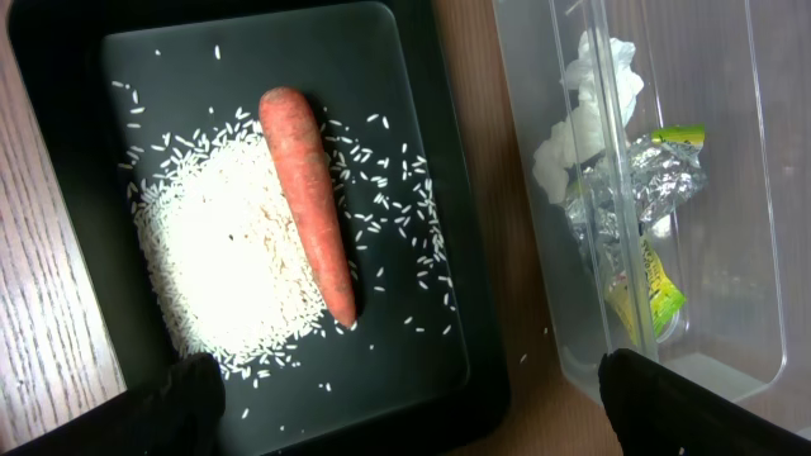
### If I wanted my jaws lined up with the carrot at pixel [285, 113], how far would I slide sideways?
left: 6 centimeters

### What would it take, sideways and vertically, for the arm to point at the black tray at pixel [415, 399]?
right: 0 centimeters; down: 14 centimeters

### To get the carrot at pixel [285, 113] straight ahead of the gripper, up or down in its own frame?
up

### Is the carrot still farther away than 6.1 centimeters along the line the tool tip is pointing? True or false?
true

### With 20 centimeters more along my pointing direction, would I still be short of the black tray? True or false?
false

